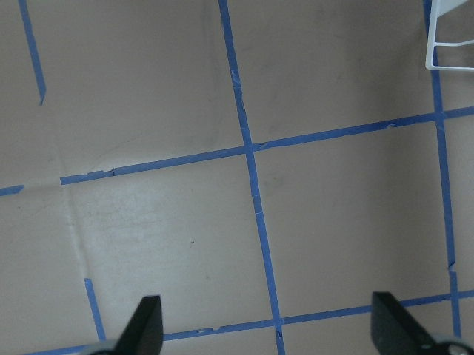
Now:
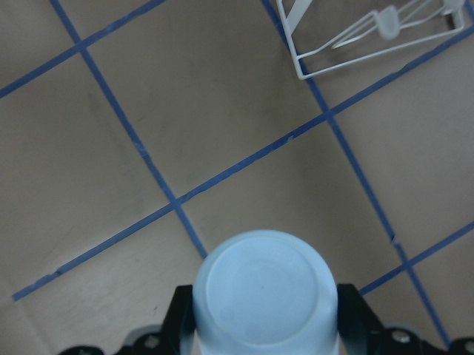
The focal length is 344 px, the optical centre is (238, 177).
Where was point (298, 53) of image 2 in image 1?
[436, 40]
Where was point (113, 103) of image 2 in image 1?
[227, 23]
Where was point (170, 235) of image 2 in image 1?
[232, 178]
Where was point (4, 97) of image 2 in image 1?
out of view
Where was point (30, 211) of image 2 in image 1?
[107, 103]
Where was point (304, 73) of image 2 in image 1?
[433, 63]
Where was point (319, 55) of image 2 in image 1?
[457, 50]
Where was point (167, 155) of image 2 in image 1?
[260, 97]
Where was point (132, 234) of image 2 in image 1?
[196, 162]
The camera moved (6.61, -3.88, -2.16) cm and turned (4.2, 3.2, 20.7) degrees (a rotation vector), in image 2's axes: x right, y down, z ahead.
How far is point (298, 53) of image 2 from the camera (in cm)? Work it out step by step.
Same point in image 1: (436, 40)
Lens distortion: small
With the camera's turn undone = (436, 40) rotated by (-4.2, -3.2, -20.7) degrees = (353, 17)
Disparity in x = 353 - 298 = 55 px
Pixels from centre = 353 - 238 = 115 px
Depth = (focal length * move right - pixels from centre * move ahead) / disparity = (344 * 6.61 - 115 * (-2.16)) / 55 = (2273.84 - (-248.4)) / 55 = 2522.24 / 55 = 45.9 cm
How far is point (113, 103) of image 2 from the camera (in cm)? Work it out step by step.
Same point in image 1: (227, 23)
Lens distortion: small
With the camera's turn undone = (227, 23) rotated by (-4.2, -3.2, -20.7) degrees = (160, 68)
Disparity in x = 160 - 113 = 47 px
Pixels from centre = 160 - 238 = -78 px
Depth = (focal length * move right - pixels from centre * move ahead) / disparity = (344 * 6.61 - (-78) * (-2.16)) / 47 = (2273.84 - 168.48) / 47 = 2105.36 / 47 = 44.8 cm
